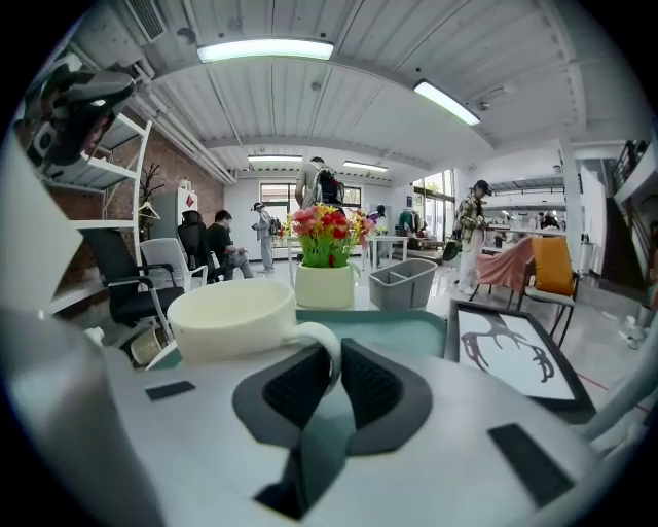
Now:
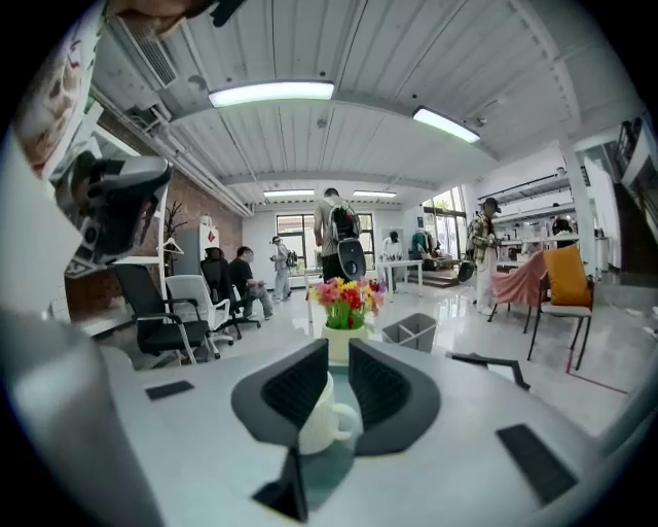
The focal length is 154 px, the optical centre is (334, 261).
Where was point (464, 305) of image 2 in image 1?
[444, 285]
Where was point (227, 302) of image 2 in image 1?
[205, 268]
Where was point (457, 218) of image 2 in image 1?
[445, 202]
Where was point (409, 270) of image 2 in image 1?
[394, 247]
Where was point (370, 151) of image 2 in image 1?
[365, 121]
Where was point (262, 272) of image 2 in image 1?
[243, 241]
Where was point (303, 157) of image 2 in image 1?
[293, 122]
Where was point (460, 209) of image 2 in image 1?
[450, 193]
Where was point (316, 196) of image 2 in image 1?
[303, 163]
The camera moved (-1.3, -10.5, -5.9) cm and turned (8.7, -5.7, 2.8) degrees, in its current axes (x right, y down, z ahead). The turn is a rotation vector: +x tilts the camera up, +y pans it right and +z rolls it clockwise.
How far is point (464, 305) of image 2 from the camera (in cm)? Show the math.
Match in image 1: (444, 285)
Lens distortion: too large to triangulate
Depth ≈ 217.8 cm
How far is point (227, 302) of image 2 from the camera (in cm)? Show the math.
Match in image 1: (205, 268)
Lens distortion: too large to triangulate
Depth ≈ 156.5 cm
